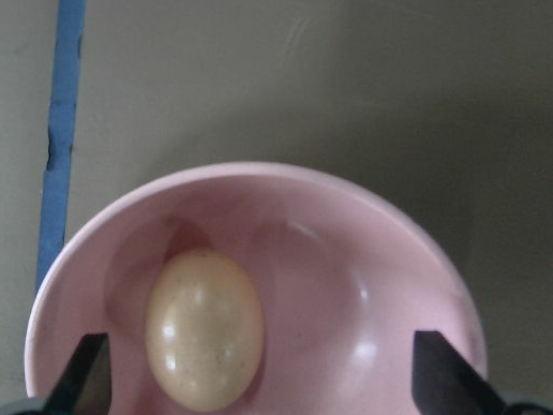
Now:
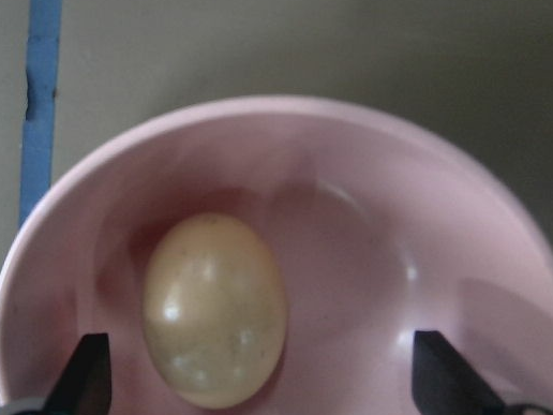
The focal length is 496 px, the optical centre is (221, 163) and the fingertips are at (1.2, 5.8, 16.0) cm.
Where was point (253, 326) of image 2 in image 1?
[235, 341]
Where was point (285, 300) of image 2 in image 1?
[262, 320]
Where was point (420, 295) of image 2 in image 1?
[374, 314]
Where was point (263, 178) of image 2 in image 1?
[244, 220]
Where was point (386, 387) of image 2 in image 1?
[350, 392]
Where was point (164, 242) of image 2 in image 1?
[163, 272]
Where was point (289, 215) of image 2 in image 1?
[267, 249]
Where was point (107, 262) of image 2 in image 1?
[116, 288]
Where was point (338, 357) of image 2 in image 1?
[309, 367]
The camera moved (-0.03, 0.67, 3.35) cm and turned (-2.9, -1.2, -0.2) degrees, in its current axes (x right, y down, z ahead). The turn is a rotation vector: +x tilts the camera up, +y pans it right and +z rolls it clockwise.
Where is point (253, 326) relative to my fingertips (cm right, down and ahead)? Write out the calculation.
In image 1: (235, 341)
Lens distortion: small
Without the rotation = (235, 341) rotated by (2.9, 1.2, 0.2) degrees = (245, 313)
Shift in y = 313 - 326 = -13 px
Pixels from centre = 313 - 163 = 150 px
Depth = (focal length * move down - pixels from centre * move ahead) / shift = (496 * 0.67 - 150 * 3.35) / (-13) = (332.32 - 502.5) / (-13) = -170.18 / (-13) = 13.1 cm
Right of the camera = (x - centre x) * depth / focal length = (253 - 221) * 13.1 / 496 = 0.8 cm
Down from the camera = (y - centre y) * depth / focal length = (326 - 163) * 13.1 / 496 = 4.3 cm
From the fingertips = (right, down, depth) - fingertips = (0.8, 4.3, 13.1) - (1.2, 5.8, 16.0) = (-0.4, -1.5, -2.9) cm
Between the fingers? no
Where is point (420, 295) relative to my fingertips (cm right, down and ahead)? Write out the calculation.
In image 1: (374, 314)
Lens distortion: small
Without the rotation = (374, 314) rotated by (2.9, 1.2, 0.2) degrees = (383, 288)
Shift in x = 383 - 420 = -37 px
Pixels from centre = 383 - 221 = 162 px
Depth = (focal length * move right - pixels from centre * move ahead) / shift = (496 * (-0.03) - 162 * 3.35) / (-37) = (-14.88 - 542.7) / (-37) = -557.58 / (-37) = 15.1 cm
Right of the camera = (x - centre x) * depth / focal length = (420 - 221) * 15.1 / 496 = 6.1 cm
Down from the camera = (y - centre y) * depth / focal length = (295 - 163) * 15.1 / 496 = 4.0 cm
From the fingertips = (right, down, depth) - fingertips = (6.1, 4.0, 15.1) - (1.2, 5.8, 16.0) = (4.9, -1.8, -0.9) cm
Between the fingers? no
